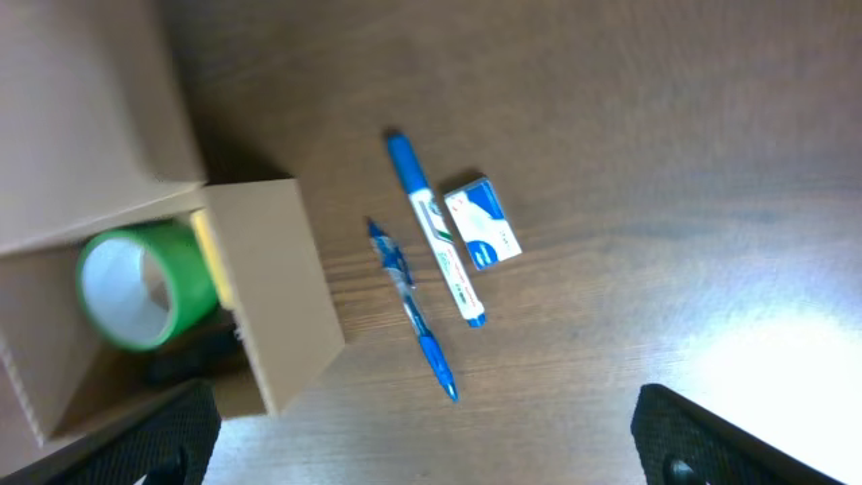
Input: How far does the arm still need to advance before the fingertips are even with the pen located at (391, 255)? Tell me briefly.
Output: 20.8 cm in the pointing direction.
Input: From the tips of the fingers, how far is it to the blue cap located at (406, 160)? Tell me briefly.
Output: The blue cap located at (406, 160) is 21.4 cm away.
Input: How far must I translate sideways so my jaws align with the pen located at (391, 255)? Tell me briefly.
Output: It comes to 2.7 cm to the left.
Input: How far off is the green tape roll located at (144, 283) from the hand's fingertips? Tell me briefly.
Output: 36.1 cm from the fingertips.
